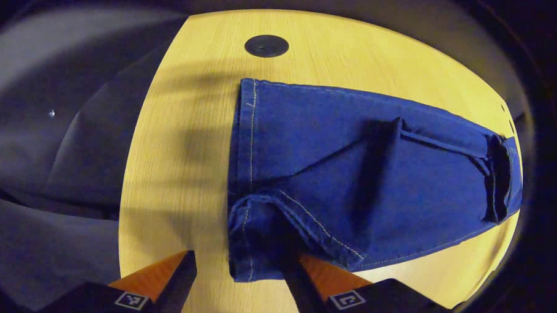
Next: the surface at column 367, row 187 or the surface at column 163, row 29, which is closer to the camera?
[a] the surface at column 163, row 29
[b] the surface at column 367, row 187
[b]
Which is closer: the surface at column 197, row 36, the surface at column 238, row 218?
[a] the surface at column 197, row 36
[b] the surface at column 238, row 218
[b]
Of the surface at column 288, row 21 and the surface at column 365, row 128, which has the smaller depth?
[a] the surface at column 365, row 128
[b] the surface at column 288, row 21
[a]
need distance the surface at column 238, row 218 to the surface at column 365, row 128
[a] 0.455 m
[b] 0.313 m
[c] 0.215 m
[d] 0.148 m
[d]
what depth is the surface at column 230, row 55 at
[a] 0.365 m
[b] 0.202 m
[b]
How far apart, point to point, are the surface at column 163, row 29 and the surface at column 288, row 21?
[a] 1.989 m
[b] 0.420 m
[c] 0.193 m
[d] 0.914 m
[c]
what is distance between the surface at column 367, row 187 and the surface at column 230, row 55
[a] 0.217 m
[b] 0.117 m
[a]
